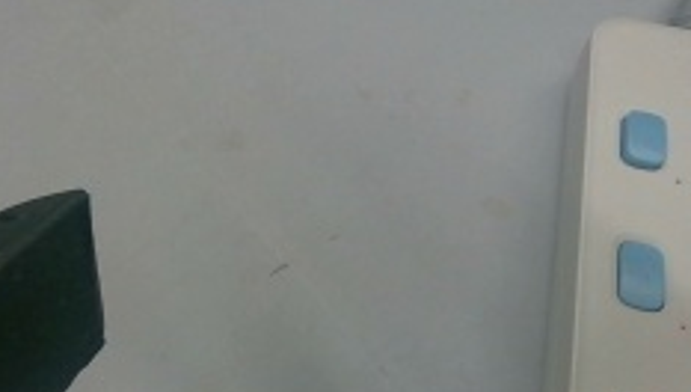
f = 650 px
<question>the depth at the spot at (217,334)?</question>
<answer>18.5cm</answer>
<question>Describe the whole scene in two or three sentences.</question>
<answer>A plain grey surface with a few faint marks and scuffs fills most of the view. At the right edge is part of an off-white power strip with two light blue switches, and a dark angular shape, probably part of the gripper, enters from the lower left.</answer>
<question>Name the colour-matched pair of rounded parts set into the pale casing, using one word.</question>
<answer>Switches</answer>
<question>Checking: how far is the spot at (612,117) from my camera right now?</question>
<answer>18.7cm</answer>
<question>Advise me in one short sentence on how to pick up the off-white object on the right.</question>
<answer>Grip it by the sides of its casing and avoid pressing the switches or pulling on any cord.</answer>
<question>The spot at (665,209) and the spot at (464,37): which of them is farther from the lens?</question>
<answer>the spot at (464,37)</answer>
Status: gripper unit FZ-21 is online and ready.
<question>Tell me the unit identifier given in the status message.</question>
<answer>It is FZ-21.</answer>
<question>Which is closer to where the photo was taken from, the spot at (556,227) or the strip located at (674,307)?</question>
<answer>the strip located at (674,307)</answer>
